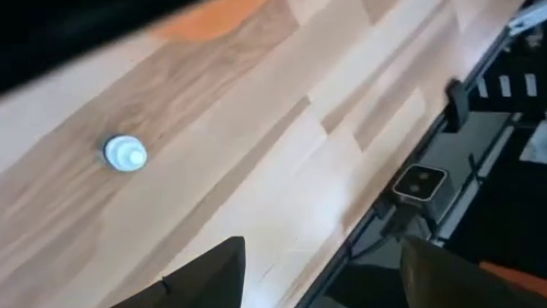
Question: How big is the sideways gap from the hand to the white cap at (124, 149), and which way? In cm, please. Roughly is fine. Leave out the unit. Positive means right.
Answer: -9

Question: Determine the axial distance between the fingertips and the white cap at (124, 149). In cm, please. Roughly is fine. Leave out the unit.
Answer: 7

